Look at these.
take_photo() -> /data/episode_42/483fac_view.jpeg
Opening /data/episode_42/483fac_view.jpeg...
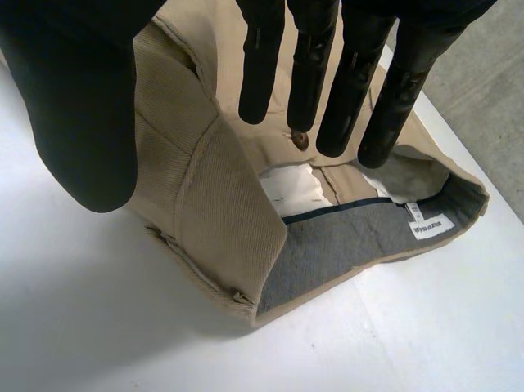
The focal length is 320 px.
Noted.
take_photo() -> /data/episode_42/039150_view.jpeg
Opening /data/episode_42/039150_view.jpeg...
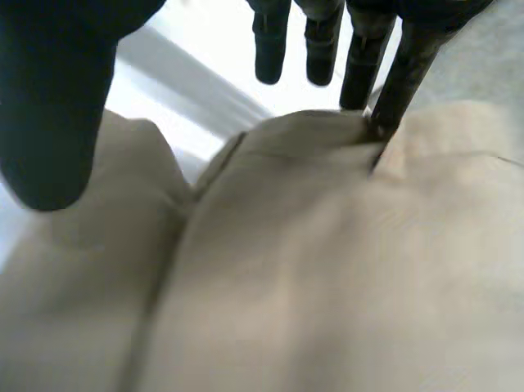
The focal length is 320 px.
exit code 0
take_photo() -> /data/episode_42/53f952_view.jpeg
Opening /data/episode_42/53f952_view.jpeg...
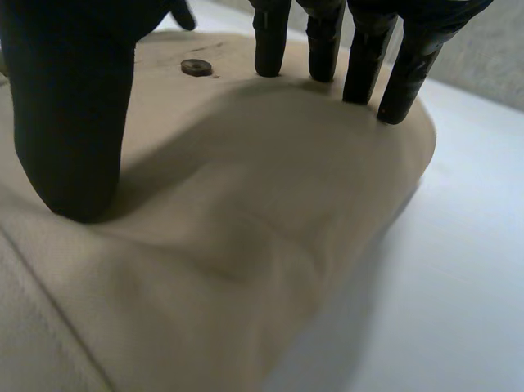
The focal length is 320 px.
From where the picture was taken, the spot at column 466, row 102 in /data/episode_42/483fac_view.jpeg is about 633 mm away.
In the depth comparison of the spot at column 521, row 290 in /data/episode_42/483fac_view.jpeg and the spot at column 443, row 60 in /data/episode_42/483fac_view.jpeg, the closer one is the spot at column 521, row 290 in /data/episode_42/483fac_view.jpeg.
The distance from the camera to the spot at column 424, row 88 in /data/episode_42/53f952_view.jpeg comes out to 500 mm.
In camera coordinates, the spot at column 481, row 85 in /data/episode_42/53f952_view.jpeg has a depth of 506 mm.
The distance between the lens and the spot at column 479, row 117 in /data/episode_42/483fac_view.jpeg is 616 mm.
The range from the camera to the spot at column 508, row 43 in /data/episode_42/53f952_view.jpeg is 468 mm.
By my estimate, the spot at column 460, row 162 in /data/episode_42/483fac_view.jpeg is 587 mm from the camera.
